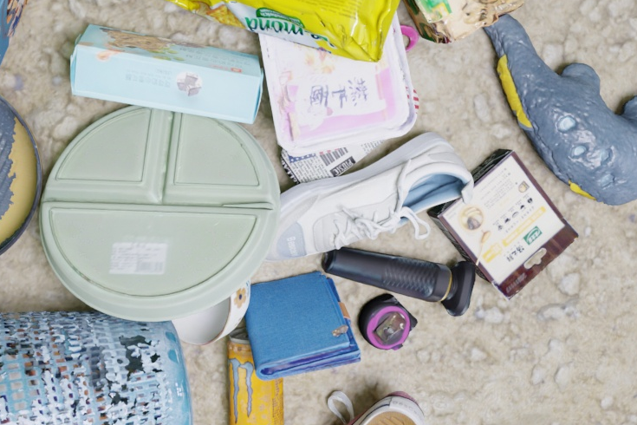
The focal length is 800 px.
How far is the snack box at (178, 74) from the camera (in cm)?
77.1
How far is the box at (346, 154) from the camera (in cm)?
84.4
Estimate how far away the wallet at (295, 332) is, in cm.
81.1
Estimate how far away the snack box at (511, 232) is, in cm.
88.6
